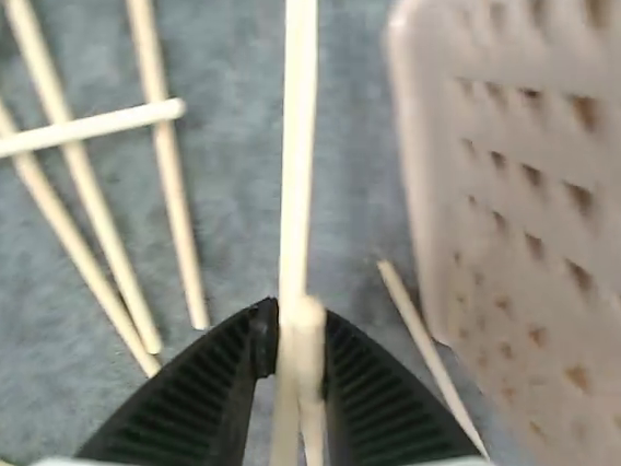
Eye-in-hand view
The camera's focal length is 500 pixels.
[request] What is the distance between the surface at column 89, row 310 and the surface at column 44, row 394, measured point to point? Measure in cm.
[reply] Close to 4.1 centimetres.
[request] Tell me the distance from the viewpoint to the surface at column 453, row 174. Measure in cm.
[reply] It's 16.7 centimetres away.
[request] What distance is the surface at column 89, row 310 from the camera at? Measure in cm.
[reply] I'd estimate 19.0 centimetres.
